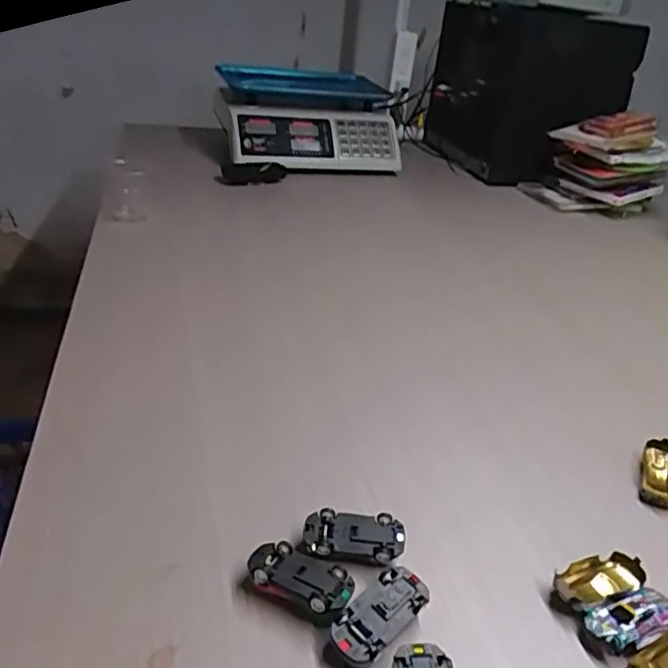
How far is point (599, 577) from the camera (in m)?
0.378
